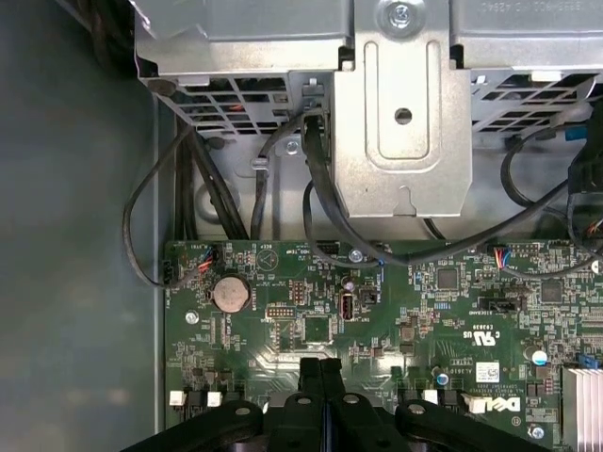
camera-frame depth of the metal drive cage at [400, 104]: 0.13 meters.
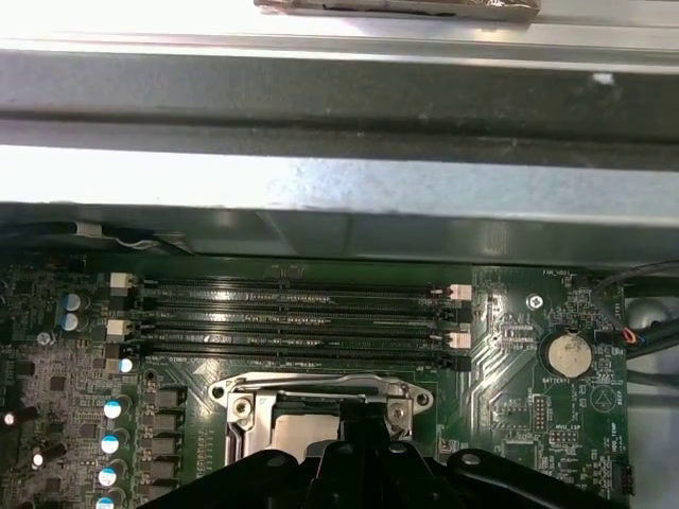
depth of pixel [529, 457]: 0.19 meters.
